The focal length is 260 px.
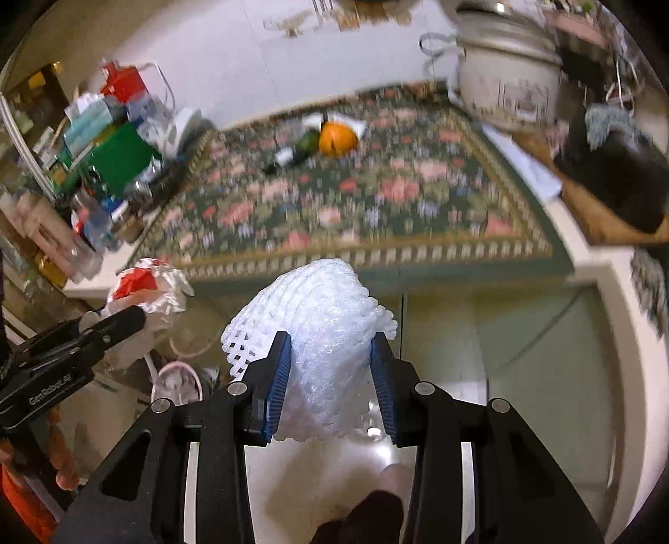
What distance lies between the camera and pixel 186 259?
0.366 metres

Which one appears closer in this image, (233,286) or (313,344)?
(313,344)

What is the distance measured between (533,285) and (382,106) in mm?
572

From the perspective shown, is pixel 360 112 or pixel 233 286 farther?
pixel 360 112

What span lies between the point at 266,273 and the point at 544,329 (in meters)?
0.529

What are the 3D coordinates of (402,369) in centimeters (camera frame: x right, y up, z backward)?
(2.8, -3.5, -8.8)

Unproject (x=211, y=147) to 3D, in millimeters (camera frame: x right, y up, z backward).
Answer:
(-325, 359, -597)

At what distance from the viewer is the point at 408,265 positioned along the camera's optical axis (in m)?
0.259

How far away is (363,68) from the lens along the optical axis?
493 mm

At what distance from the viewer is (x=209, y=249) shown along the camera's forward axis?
0.363 metres

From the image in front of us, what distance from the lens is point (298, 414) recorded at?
0.111 metres

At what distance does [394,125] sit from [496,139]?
0.727 feet

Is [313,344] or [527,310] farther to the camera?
[527,310]

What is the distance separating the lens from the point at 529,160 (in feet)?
0.984

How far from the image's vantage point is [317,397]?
0.108 metres

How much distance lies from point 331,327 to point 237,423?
64 millimetres

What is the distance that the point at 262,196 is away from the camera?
0.409 m
